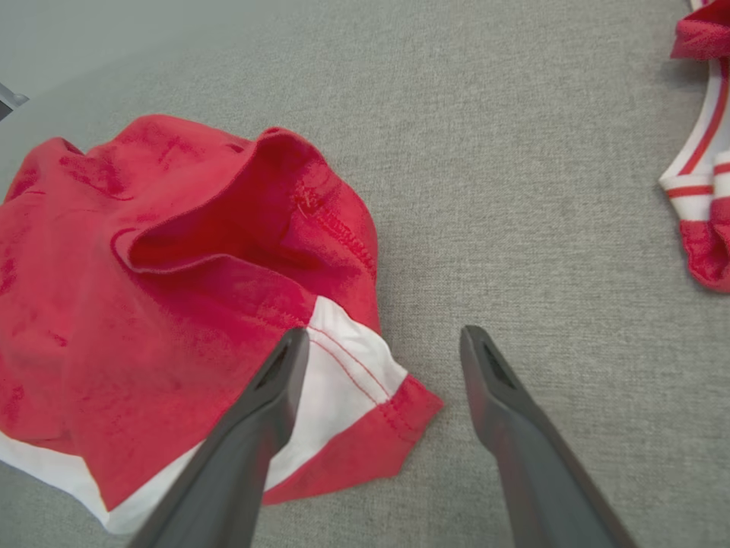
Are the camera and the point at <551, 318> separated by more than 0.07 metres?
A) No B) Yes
B
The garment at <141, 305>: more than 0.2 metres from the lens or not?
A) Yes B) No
B
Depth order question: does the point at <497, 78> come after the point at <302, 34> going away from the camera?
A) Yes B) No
B
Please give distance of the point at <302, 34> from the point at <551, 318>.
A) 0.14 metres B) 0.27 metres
B
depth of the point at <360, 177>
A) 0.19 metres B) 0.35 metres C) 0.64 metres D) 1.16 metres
A
